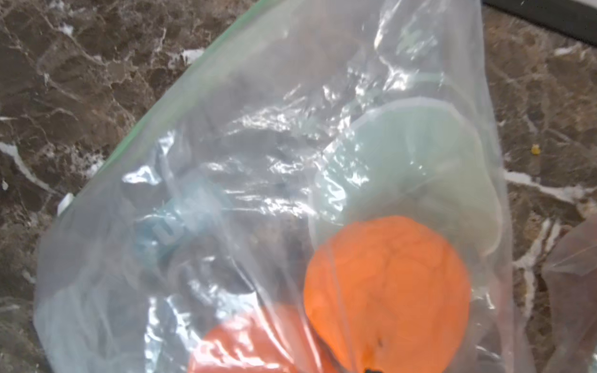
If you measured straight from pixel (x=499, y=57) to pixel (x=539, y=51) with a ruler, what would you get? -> Roughly 21 mm in a straight line.
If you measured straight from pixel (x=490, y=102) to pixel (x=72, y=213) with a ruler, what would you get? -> Roughly 261 mm in a straight line.
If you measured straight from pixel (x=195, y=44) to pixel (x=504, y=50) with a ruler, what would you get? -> Roughly 188 mm in a straight line.
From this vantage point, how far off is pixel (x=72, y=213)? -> About 221 mm.
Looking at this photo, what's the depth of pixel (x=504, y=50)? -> Somewhere near 174 mm.
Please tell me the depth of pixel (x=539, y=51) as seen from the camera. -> Depth: 170 mm.
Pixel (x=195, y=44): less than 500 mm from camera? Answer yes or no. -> yes
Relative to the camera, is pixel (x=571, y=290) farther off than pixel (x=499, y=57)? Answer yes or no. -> no
